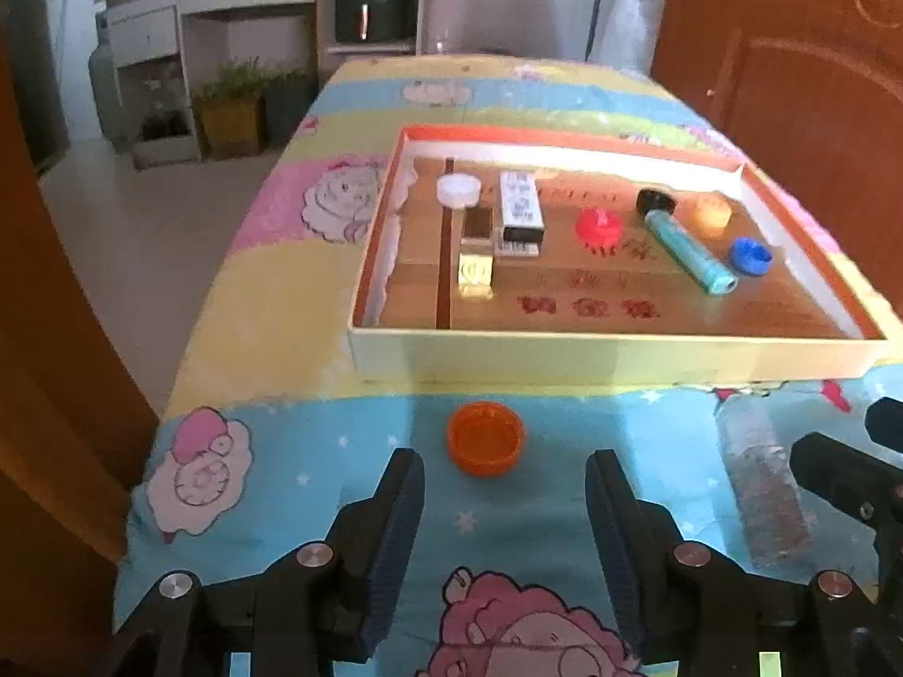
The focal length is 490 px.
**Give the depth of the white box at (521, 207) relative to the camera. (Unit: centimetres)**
30.8 centimetres

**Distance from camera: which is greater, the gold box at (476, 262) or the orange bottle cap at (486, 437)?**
the gold box

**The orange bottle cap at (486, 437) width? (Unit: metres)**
0.032 metres

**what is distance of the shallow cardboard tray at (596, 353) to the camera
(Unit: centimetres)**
20.7 centimetres

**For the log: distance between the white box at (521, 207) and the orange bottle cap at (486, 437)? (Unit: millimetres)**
170 millimetres

